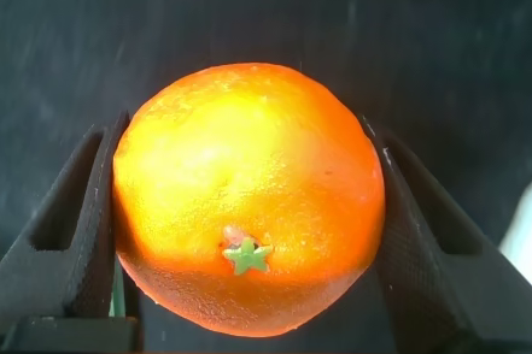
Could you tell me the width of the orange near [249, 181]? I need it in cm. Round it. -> approximately 6 cm
